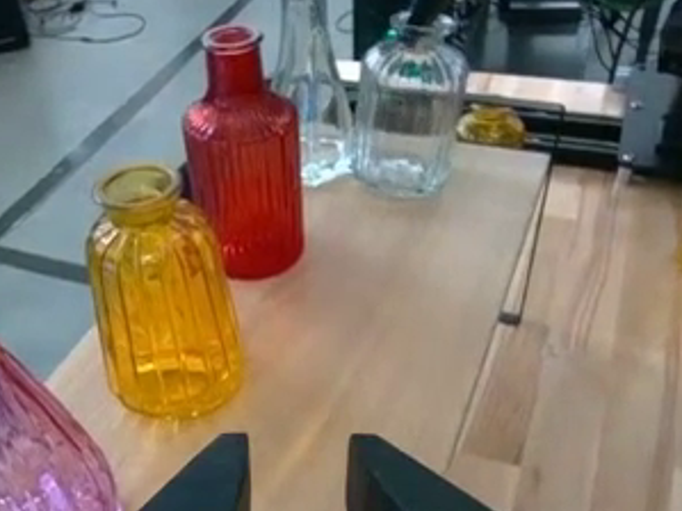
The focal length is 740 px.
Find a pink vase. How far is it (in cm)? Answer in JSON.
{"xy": [23, 496], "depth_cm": 25.1}
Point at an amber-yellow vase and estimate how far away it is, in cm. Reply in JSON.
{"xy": [156, 272], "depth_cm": 29.7}
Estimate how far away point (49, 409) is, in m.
0.26
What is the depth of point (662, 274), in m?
0.60
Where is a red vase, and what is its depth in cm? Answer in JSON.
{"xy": [242, 126], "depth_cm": 35.7}
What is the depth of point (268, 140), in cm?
36.2
